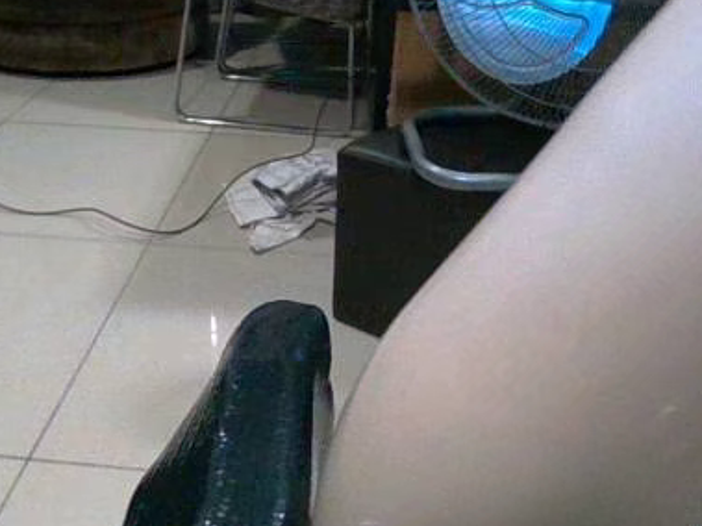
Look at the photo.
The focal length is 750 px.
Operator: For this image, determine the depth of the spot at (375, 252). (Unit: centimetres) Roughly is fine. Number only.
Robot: 99
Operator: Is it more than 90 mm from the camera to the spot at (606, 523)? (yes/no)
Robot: No.
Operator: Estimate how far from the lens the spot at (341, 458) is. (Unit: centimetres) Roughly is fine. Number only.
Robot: 6
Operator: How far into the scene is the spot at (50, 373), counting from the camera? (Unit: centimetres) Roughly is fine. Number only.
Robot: 97
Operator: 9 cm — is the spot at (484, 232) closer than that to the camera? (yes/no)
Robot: Yes.
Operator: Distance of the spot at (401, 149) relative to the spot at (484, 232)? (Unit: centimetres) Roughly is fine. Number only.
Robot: 88
